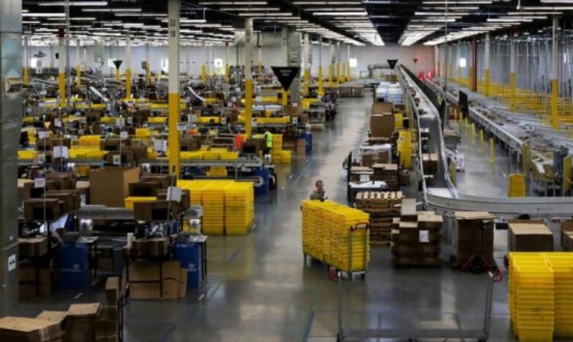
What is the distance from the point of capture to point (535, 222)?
15.6 metres

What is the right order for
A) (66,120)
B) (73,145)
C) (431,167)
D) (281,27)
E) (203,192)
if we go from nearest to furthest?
1. (203,192)
2. (431,167)
3. (73,145)
4. (66,120)
5. (281,27)

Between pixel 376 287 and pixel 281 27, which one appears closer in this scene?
pixel 376 287

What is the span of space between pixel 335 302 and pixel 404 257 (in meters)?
2.43

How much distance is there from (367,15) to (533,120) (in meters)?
8.13

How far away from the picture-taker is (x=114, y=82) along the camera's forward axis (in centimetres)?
5730

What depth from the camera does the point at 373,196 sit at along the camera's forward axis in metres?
18.2

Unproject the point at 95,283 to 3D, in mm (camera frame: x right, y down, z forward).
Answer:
(-3020, 1789, 15123)

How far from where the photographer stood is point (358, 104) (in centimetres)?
6225

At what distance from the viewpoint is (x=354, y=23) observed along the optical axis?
4586 cm

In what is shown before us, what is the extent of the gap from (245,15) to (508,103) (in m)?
19.2

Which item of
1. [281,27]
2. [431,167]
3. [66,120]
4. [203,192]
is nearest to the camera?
[203,192]

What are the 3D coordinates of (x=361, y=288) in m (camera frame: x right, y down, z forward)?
(1.18, 1.84, 14.63)

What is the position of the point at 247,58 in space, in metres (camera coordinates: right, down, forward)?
(-1.30, -3.81, 31.49)

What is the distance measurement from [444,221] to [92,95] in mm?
29440

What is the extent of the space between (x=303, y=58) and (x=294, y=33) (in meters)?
14.3

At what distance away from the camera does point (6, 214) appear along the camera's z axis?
1170 centimetres

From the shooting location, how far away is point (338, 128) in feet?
144

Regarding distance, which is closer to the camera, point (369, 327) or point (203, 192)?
point (369, 327)

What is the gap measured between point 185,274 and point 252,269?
6.40 ft

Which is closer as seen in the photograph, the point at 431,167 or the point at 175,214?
the point at 175,214

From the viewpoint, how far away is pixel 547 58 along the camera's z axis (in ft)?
176

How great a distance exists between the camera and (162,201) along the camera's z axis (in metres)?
15.7
